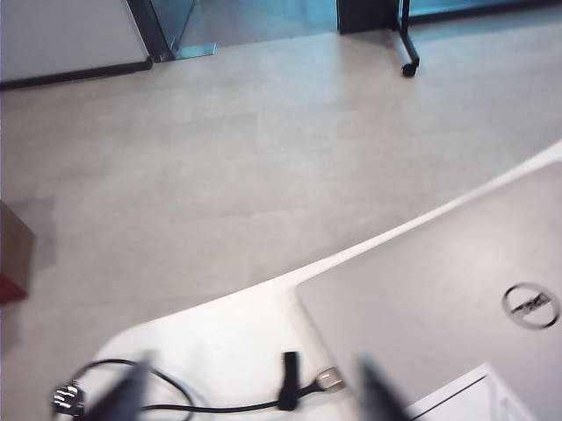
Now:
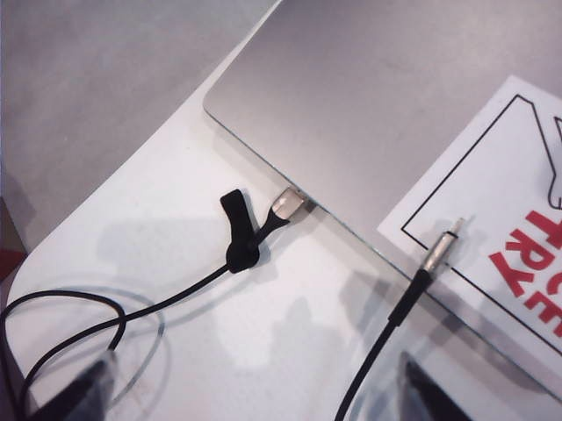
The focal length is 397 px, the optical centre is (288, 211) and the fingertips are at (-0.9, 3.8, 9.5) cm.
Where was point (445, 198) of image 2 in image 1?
[431, 419]
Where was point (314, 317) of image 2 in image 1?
out of view
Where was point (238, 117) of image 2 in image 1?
[316, 308]
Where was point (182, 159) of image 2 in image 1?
[264, 313]
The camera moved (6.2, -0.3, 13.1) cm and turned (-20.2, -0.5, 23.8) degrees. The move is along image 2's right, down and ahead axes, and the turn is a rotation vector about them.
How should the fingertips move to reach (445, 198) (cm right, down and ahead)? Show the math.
In image 1: (431, 419)
Lens distortion: small, but the parallax is too slight for a reliable depth
Estimated depth ≈ 17.3 cm
Right of the camera = (x − centre x) × depth / focal length = (445 − 288) × 17.3 / 397 = 6.8 cm
Down from the camera = (y − centre y) × depth / focal length = (198 − 211) × 17.3 / 397 = -0.6 cm
From the fingertips = (right, down, depth) − fingertips = (6.8, -0.6, 17.3) − (-0.9, 3.8, 9.5) = (7.7, -4.4, 7.8) cm
Between the fingers? no
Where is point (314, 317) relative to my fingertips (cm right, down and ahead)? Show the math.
In image 1: out of view, so can't triangulate
Estimated depth ≈ 19.9 cm
Right of the camera = (x − centre x) × depth / focal length = (314 − 288) × 19.9 / 397 = 1.3 cm
Down from the camera = (y − centre y) × depth / focal length = (317 − 211) × 19.9 / 397 = 5.3 cm
From the fingertips = (right, down, depth) − fingertips = (1.3, 5.3, 19.9) − (-0.9, 3.8, 9.5) = (2.2, 1.5, 10.4) cm
Between the fingers? no
